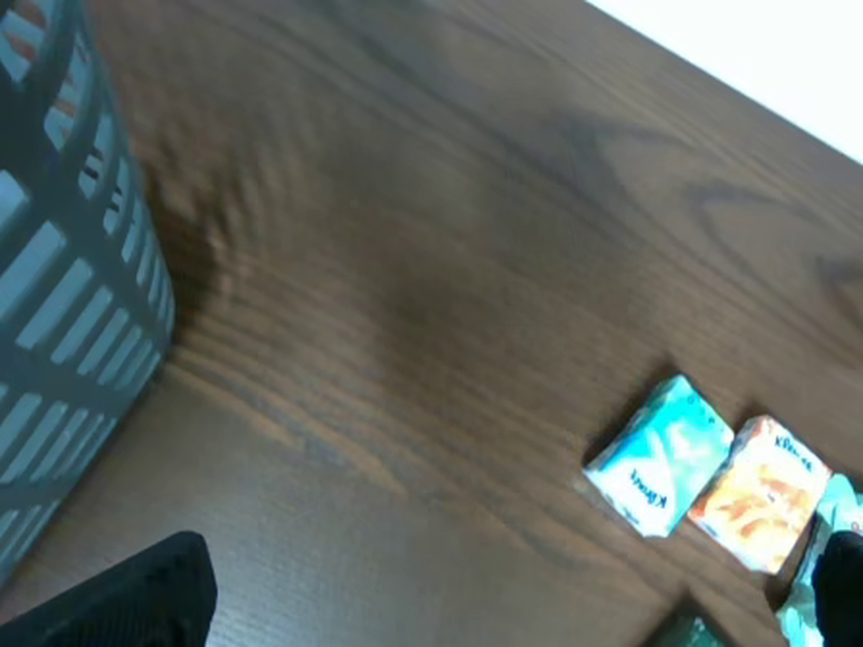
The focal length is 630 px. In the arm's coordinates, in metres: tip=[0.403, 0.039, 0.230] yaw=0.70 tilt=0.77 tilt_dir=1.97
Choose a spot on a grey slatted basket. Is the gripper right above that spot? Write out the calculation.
Grey slatted basket: pixel (31, 301)
Going straight down, the gripper lands at: (371, 533)
Gap right in the picture ≈ -0.105 m
Gap up in the picture ≈ 0.061 m
Picture right, in the arm's axes = (cos(yaw), sin(yaw)) = (cos(0.70), sin(0.70)) = (0.765, 0.644)
Picture up, in the arm's axes = (-sin(yaw), cos(yaw)) = (-0.644, 0.765)
Move = gap right · picture right + gap up · picture up = -0.105 · (0.765, 0.644) + 0.061 · (-0.644, 0.765) = (-0.120, -0.021) m
New position = tip + move = (0.403, 0.039) + (-0.120, -0.021) = (0.283, 0.018) m
Distance to move = √((-0.120)² + (-0.021)²) = 0.122 m
Lined up (within 0.02 m)? 0.122 ≥ 0.02, so no
